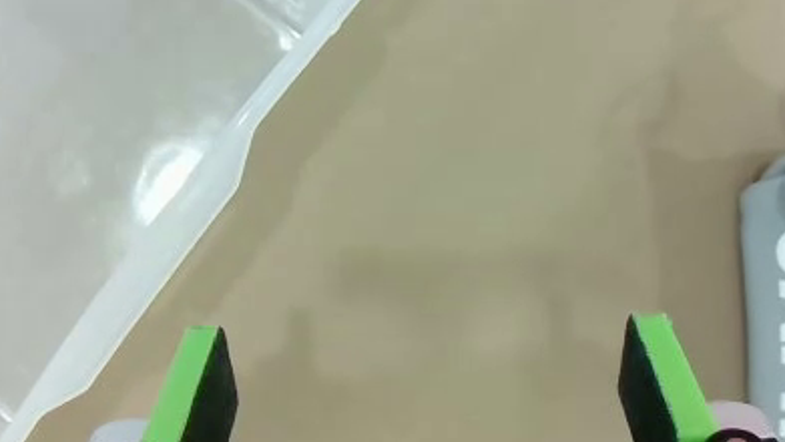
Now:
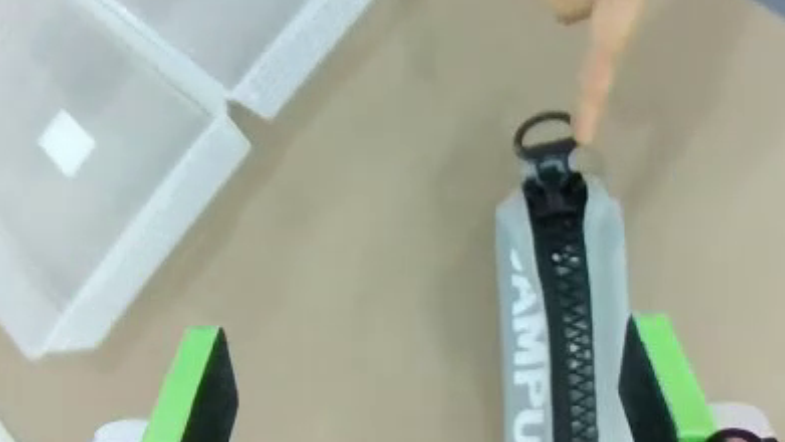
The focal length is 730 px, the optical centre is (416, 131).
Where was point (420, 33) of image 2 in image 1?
out of view
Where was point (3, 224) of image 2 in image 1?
out of view
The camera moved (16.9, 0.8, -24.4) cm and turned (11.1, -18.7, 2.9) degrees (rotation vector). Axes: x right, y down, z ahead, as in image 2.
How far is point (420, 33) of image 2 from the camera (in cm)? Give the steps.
Same point in image 1: out of view, so can't triangulate
Depth by eye ≈ 52.1 cm
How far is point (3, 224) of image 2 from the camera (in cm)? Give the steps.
Same point in image 1: out of view, so can't triangulate
Depth by eye ≈ 53.0 cm
